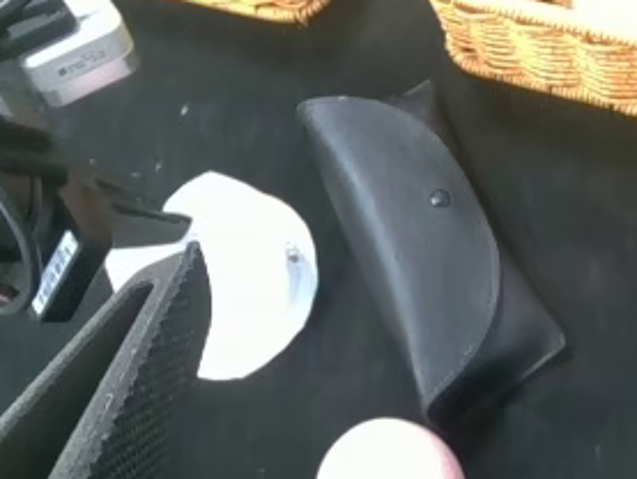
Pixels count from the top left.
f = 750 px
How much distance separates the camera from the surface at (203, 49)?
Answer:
49.2 centimeters
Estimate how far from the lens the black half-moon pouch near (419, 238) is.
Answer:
33.9 centimeters
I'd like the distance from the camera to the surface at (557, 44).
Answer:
32.8 centimeters
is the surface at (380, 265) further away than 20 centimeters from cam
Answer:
yes
